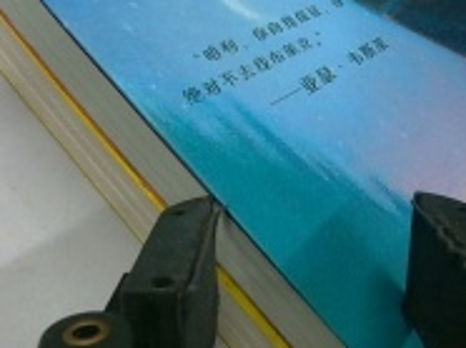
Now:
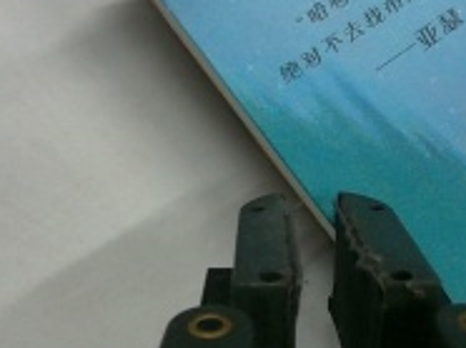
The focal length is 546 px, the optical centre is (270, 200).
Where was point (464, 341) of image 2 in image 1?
on the gripper
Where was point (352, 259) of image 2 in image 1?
on the gripper
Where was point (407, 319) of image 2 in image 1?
on the gripper
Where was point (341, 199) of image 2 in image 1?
on the gripper
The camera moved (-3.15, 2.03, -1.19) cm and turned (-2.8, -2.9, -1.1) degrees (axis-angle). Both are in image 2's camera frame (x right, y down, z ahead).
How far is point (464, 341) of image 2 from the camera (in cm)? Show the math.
Match in image 1: it moves with the camera, so can't triangulate
Depth ≈ 6.2 cm
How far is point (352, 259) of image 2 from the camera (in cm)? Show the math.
Match in image 1: it moves with the camera, so can't triangulate
Depth ≈ 8.4 cm
